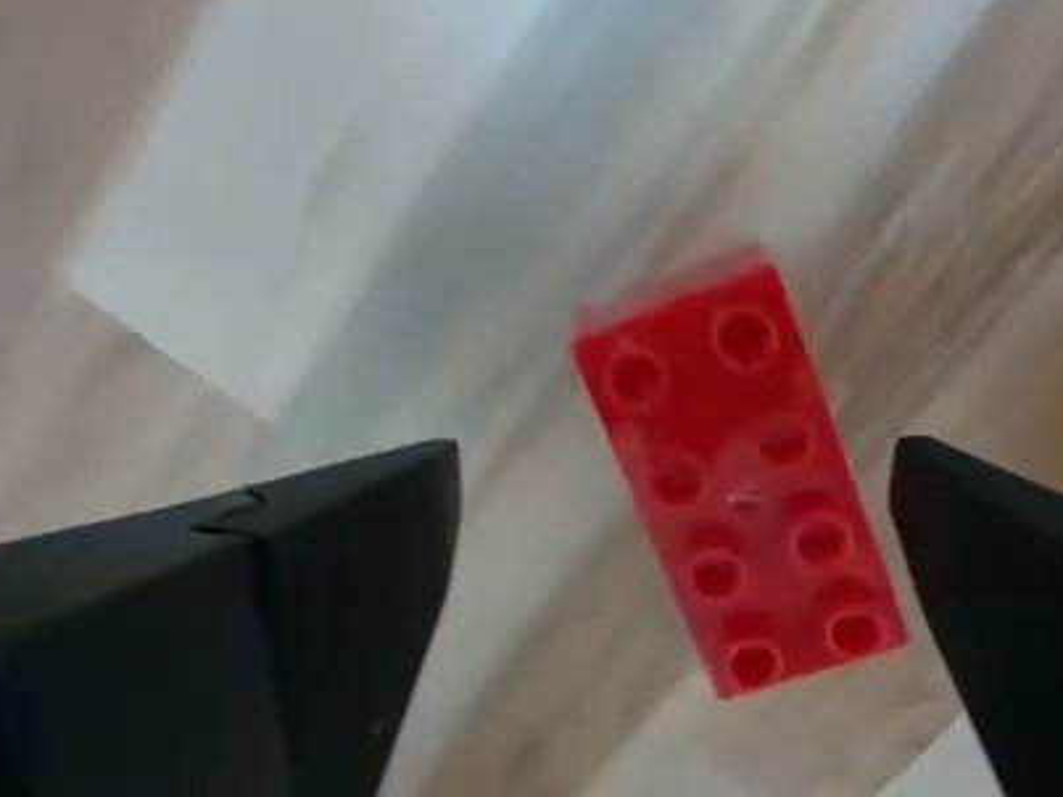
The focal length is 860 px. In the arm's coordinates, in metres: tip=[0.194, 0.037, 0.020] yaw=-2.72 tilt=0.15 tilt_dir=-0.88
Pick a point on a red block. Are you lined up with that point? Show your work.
Red block: at (700, 376)
Spot straight below the gripper: (675, 452)
Gap right in the picture ≈ 0.003 m
Gap up in the picture ≈ 0.012 m
Picture right, in the arm's axes = (cos(yaw), sin(yaw)) = (cos(-2.72), sin(-2.72)) = (-0.912, -0.409)
Picture up, in the arm's axes = (-sin(yaw), cos(yaw)) = (0.409, -0.912)
Move = gap right · picture right + gap up · picture up = 0.003 · (-0.912, -0.409) + 0.012 · (0.409, -0.912) = (0.002, -0.012) m
Target = tip + move = (0.194, 0.037) + (0.002, -0.012) = (0.196, 0.025) m
Distance to move = √(0.002² + (-0.012)²) = 0.012 m
Lined up (within 0.02 m)? 0.012 < 0.02, so yes
